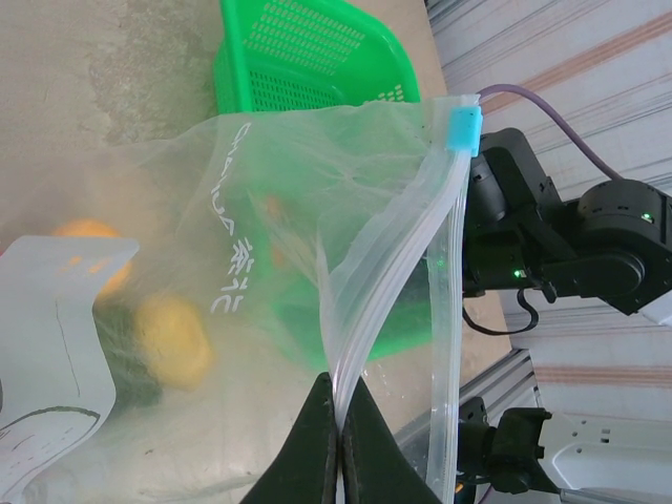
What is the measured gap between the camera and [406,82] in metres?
0.509

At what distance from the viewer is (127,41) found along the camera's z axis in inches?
14.75

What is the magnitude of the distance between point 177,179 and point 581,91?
66.6 cm

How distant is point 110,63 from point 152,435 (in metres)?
0.317

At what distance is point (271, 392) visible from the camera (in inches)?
14.38

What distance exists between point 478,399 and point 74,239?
0.590 meters

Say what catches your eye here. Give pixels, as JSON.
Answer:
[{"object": "light-blue slider", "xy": [463, 125]}, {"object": "zipper strip", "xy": [446, 294]}]

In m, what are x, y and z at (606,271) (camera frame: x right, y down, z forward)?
(0.178, 0.014, 0.263)

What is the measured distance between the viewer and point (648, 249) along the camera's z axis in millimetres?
251

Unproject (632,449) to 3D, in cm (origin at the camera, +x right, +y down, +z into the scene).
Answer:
(29.7, 19.8, 39.9)

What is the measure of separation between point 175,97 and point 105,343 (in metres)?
0.239

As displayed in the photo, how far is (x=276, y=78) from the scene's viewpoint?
1.586 ft

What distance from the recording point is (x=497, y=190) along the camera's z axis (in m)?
0.292

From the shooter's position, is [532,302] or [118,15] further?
[532,302]

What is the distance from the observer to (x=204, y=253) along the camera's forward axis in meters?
0.360

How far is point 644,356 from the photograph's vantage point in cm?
65.8

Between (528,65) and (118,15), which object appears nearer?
(118,15)

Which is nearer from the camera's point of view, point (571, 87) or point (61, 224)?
point (61, 224)
